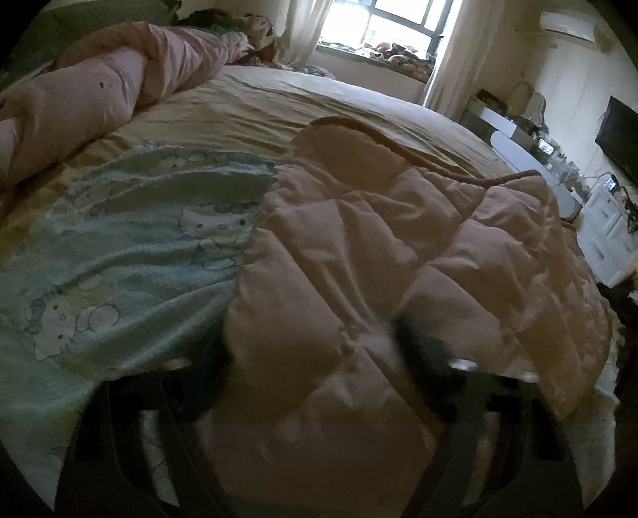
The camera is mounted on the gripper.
> What's the z-distance of point [109, 252] from the camera? A rough figure will do.
0.20 m.
> closest to cam between the tan bedsheet at [279, 100] and the blue cartoon-print sheet at [132, 255]?
The blue cartoon-print sheet.
> Is it point [120, 302] or point [134, 213] that's farther from the camera?
Point [134, 213].
> Distance of point [278, 109] from the lens? A rough figure will do.
0.58 m.
> Tell me how far into the scene point [115, 260] sits, measured from the camera. A rough figure will do.
0.19 m.
